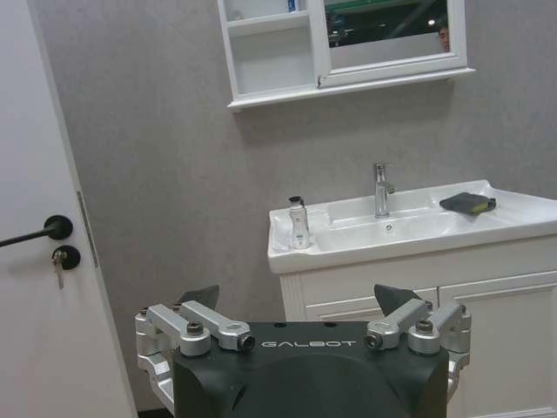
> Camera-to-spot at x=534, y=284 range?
Approximately 0.841 m
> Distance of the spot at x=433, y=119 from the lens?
Approximately 1.210 m
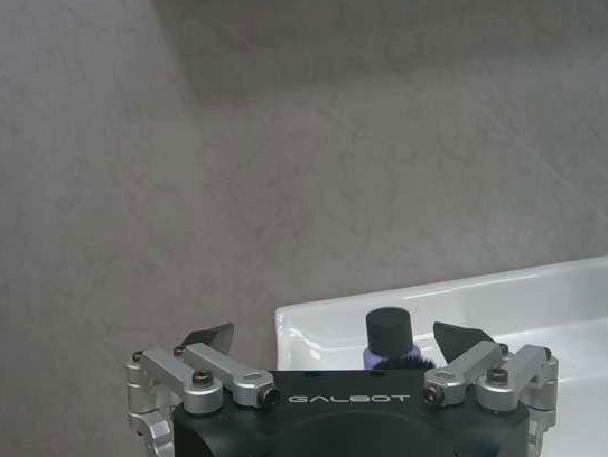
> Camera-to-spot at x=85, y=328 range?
Approximately 0.521 m
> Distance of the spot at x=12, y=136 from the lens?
Approximately 0.473 m
